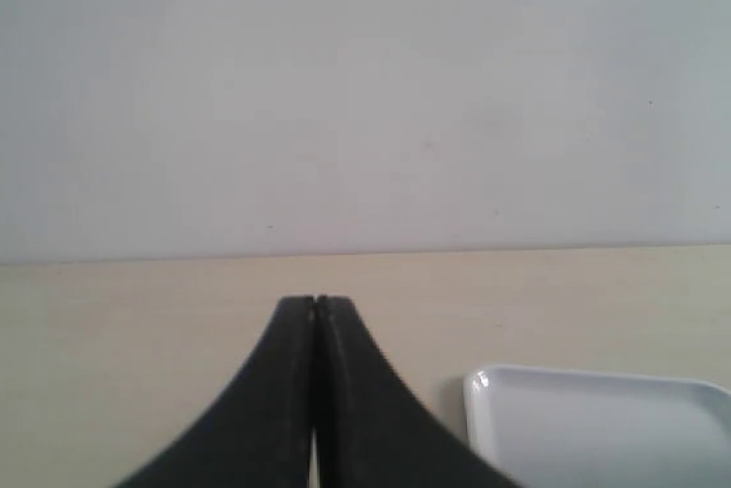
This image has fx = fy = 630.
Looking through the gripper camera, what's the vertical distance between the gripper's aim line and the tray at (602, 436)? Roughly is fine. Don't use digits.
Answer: Two hundred forty-six millimetres down.
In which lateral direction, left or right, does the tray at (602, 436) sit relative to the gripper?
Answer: Right.
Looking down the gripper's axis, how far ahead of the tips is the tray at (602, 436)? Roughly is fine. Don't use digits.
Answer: Two hundred forty-four millimetres.
